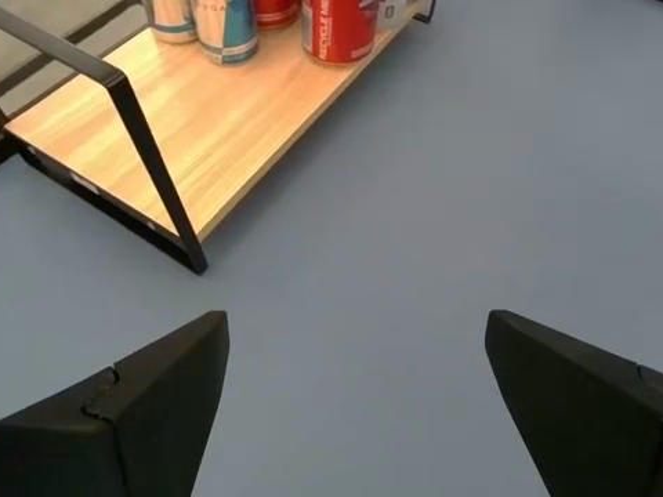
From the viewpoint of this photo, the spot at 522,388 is 92 millimetres away.
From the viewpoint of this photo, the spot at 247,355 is 300 millimetres away.
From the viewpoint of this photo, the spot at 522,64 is 483 millimetres away.
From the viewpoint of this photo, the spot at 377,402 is 291 millimetres away.
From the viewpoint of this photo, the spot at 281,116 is 357 millimetres away.
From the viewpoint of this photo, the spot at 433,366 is 306 millimetres away.
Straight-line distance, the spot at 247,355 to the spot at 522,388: 234 millimetres.
